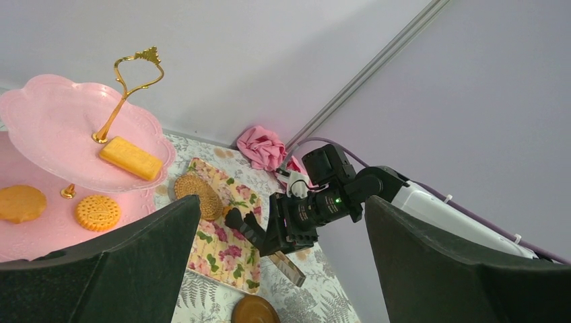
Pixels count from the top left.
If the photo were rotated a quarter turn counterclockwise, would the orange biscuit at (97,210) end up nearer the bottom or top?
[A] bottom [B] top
[A] bottom
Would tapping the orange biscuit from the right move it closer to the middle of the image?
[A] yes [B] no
[B] no
